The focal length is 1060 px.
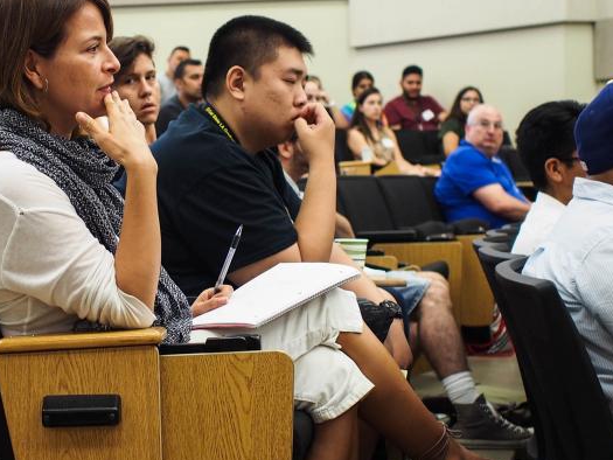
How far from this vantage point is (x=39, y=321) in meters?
1.59

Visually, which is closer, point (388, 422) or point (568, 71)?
point (388, 422)

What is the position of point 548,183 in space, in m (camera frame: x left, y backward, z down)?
(-0.72, -3.25, -0.14)

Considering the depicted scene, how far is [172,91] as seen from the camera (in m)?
7.69

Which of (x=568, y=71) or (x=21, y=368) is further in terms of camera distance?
(x=568, y=71)

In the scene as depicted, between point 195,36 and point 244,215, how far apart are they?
8471 mm

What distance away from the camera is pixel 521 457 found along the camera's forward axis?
2.67 metres

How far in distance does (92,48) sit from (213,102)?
0.86 meters

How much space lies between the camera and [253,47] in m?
2.55

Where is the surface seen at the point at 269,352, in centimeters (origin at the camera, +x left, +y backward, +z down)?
(6, -160, 18)

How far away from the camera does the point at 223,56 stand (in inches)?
101

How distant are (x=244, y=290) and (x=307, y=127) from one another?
0.74 meters

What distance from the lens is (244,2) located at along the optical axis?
10499 millimetres

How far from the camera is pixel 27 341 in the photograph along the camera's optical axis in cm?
149

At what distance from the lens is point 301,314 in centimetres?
194

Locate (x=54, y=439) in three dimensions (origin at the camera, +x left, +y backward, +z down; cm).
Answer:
(37, -152, 31)

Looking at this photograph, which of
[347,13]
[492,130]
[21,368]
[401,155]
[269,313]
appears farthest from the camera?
[347,13]

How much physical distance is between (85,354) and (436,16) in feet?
28.3

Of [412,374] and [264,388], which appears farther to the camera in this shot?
[412,374]

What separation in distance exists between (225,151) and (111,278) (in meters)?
0.86

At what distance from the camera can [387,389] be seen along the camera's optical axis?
6.73 ft

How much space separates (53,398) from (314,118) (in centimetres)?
138

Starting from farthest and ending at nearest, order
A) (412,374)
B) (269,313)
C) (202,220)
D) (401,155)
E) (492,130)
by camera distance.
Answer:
(401,155), (492,130), (412,374), (202,220), (269,313)
